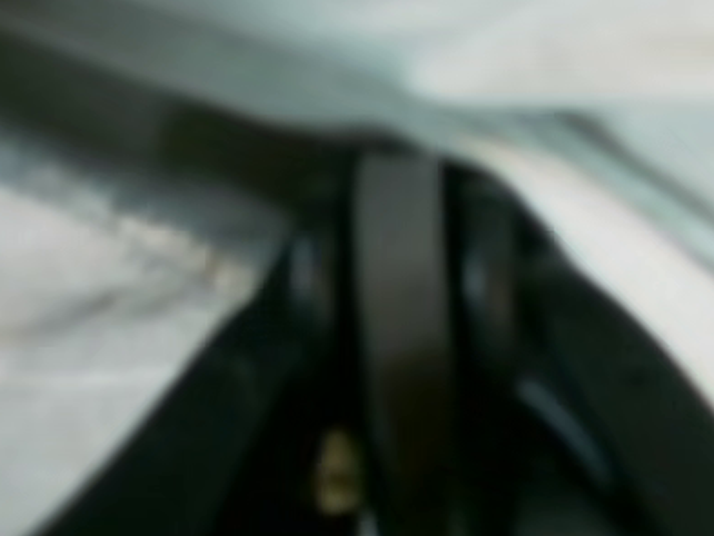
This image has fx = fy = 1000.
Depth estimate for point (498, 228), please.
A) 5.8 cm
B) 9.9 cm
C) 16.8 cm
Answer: B
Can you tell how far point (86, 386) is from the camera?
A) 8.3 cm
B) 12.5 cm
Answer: B
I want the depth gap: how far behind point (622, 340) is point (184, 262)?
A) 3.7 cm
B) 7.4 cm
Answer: A
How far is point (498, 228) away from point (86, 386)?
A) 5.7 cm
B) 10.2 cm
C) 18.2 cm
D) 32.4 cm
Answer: A
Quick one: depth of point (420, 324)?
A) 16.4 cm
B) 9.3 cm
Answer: B
